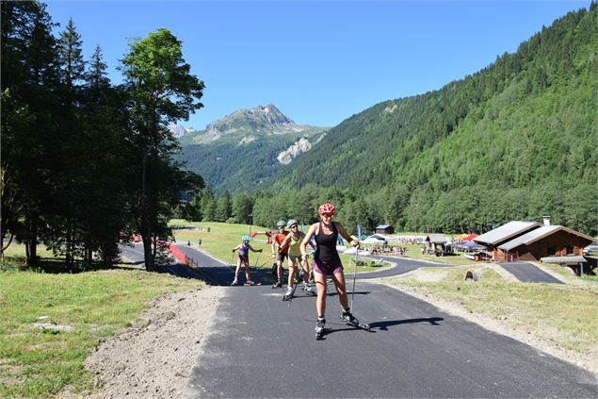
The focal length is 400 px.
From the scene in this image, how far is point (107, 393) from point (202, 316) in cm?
477

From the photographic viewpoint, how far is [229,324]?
9.97 m

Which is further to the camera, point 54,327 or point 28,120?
point 28,120

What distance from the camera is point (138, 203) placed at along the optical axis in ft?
93.2

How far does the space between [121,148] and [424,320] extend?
22664 mm

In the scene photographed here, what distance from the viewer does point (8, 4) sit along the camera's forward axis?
23.9 metres

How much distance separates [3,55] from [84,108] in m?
5.36

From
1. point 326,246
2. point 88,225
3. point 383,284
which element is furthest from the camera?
point 88,225

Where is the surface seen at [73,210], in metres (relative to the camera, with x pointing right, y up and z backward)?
(-13.37, -0.67, -23.67)

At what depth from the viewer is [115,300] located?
1329 cm

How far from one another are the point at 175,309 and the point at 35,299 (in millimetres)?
5016

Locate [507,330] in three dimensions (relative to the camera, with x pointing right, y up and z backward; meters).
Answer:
(5.07, -3.19, -9.70)

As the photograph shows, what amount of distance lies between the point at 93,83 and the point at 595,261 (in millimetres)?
65362

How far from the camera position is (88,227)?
23.8 m

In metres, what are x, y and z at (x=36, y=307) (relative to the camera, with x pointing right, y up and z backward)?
(-7.84, -3.20, -11.89)

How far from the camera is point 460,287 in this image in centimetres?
1578

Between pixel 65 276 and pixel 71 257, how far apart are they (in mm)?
7363

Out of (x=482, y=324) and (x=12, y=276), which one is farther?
(x=12, y=276)

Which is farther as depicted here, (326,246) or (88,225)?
(88,225)

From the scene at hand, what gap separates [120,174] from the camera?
87.9 feet

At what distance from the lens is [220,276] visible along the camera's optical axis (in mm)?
42625

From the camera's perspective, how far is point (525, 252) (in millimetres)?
57469

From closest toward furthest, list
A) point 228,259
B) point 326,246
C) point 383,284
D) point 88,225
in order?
point 326,246, point 383,284, point 88,225, point 228,259
